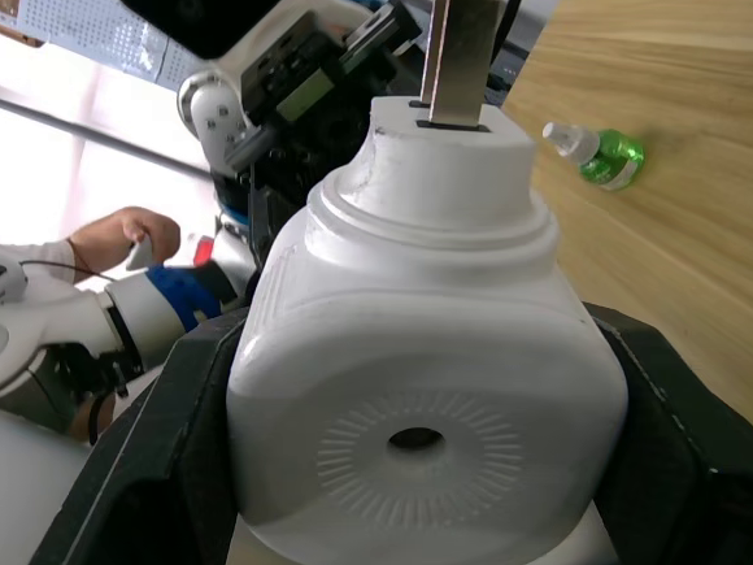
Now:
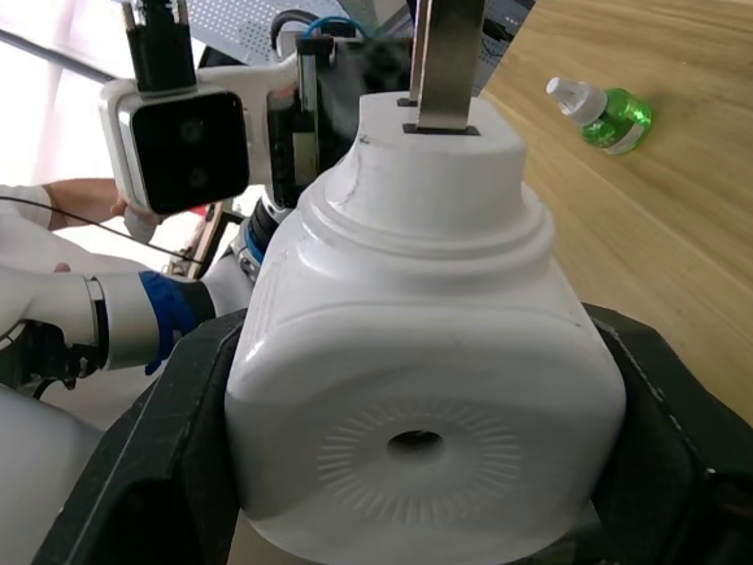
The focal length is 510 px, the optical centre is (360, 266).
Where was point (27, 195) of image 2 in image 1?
[54, 253]
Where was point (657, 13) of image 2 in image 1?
[640, 60]
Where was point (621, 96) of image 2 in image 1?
[613, 136]
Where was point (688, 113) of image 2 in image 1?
[677, 148]
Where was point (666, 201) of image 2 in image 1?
[664, 230]
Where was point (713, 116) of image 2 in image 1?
[700, 149]
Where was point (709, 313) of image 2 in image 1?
[714, 333]
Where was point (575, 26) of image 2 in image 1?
[567, 75]
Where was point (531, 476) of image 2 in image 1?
on the gripper
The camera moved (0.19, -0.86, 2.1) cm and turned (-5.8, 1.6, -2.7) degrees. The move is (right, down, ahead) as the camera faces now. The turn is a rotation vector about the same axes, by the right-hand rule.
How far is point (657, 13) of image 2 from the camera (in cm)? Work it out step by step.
Same point in image 1: (640, 60)
Lens distortion: small
Corrected for the turn = (640, 60) rotated by (5.8, -1.6, 2.7) degrees = (645, 15)
Disparity in x = 645 - 657 = -12 px
Pixels from centre = 645 - 360 = 285 px
Depth = (focal length · move right - pixels from centre · move ahead) / disparity = (510 · 0.19 - 285 · 2.1) / (-12) = (96.9 - 598.5) / (-12) = -501.6 / (-12) = 41.8 cm
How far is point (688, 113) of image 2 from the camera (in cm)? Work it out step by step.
Same point in image 1: (677, 148)
Lens distortion: small
Corrected for the turn = (677, 148) rotated by (5.8, -1.6, 2.7) degrees = (672, 110)
Disparity in x = 672 - 688 = -16 px
Pixels from centre = 672 - 360 = 312 px
Depth = (focal length · move right - pixels from centre · move ahead) / disparity = (510 · 0.19 - 312 · 2.1) / (-16) = (96.9 - 655.2) / (-16) = -558.3 / (-16) = 34.9 cm
